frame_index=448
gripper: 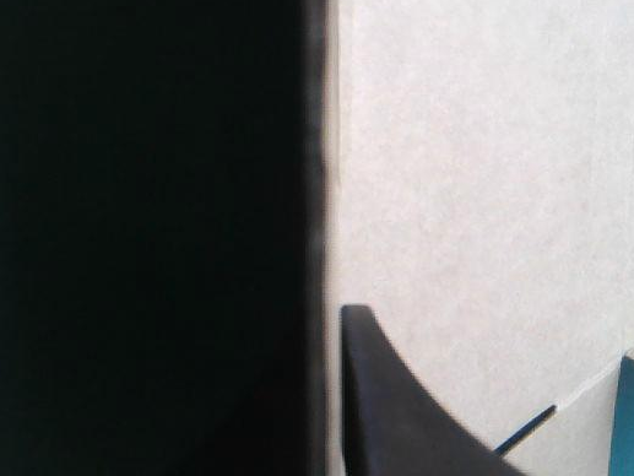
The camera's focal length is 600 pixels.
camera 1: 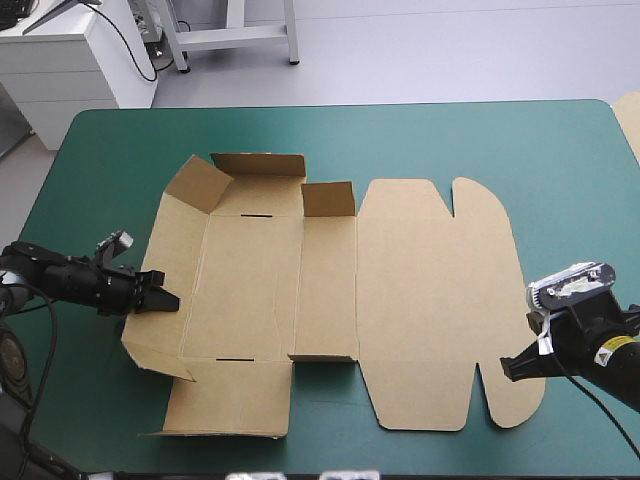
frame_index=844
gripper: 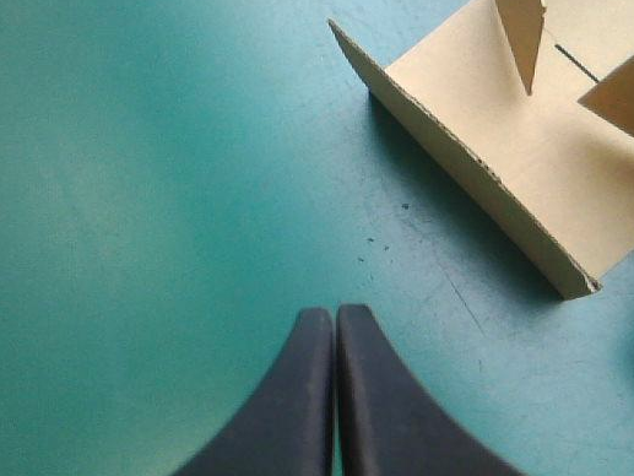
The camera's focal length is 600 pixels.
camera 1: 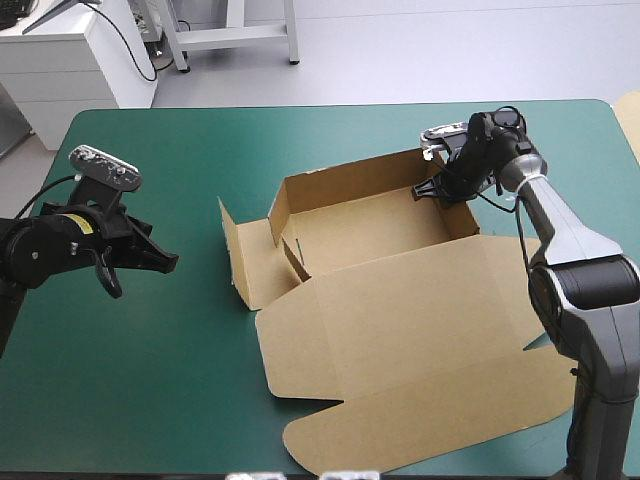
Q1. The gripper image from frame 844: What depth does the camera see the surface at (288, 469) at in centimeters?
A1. I'd say 6.8 cm.

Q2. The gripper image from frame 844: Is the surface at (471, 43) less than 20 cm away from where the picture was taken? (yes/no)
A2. No.

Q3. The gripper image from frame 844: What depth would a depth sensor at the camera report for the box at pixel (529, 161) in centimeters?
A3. Roughly 36.4 cm from the viewpoint.

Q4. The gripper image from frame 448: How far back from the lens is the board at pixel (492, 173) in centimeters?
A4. Its depth is about 20.1 cm.

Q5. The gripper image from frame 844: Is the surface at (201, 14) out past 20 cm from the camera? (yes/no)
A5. Yes.

